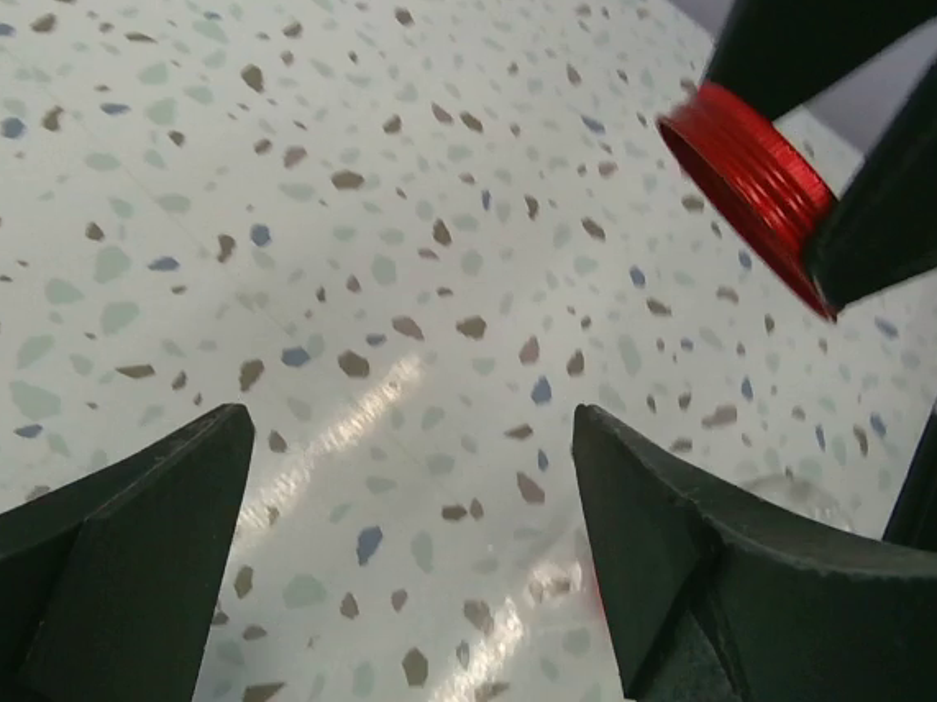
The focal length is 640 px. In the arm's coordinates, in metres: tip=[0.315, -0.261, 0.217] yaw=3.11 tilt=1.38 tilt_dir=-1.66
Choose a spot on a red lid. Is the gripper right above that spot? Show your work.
Red lid: pixel (742, 164)
Where the gripper would land: (316, 559)
Offset right in the picture ~ 0.047 m
Offset up in the picture ~ 0.031 m
Picture right, in the arm's axes = (cos(yaw), sin(yaw)) = (cos(3.11), sin(3.11)) = (-1.000, 0.032)
Picture up, in the arm's axes = (-sin(yaw), cos(yaw)) = (-0.032, -1.000)
Move = offset right * picture right + offset up * picture up = 0.047 * (-1.000, 0.032) + 0.031 * (-0.032, -1.000) = (-0.048, -0.029) m
New position = tip + move = (0.315, -0.261) + (-0.048, -0.029) = (0.267, -0.290) m
Distance to move = sqrt((-0.048)**2 + (-0.029)**2) = 0.056 m
Lined up (within 0.02 m)? 0.056 >= 0.02, so no
